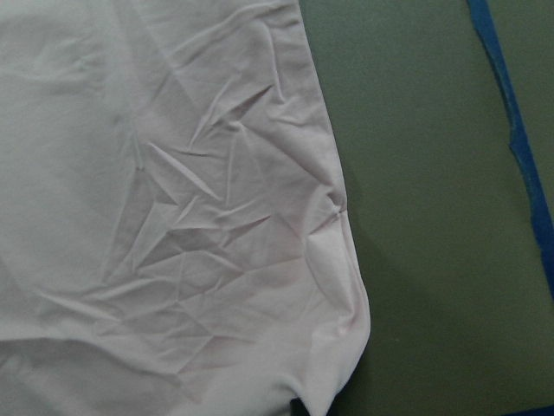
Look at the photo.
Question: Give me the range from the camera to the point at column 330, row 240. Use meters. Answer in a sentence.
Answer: From the viewpoint of this photo, the point at column 330, row 240 is 0.221 meters away.

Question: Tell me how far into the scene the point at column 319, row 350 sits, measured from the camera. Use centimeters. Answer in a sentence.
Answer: From the lens, the point at column 319, row 350 is about 22.1 centimeters away.

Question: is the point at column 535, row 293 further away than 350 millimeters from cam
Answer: No.

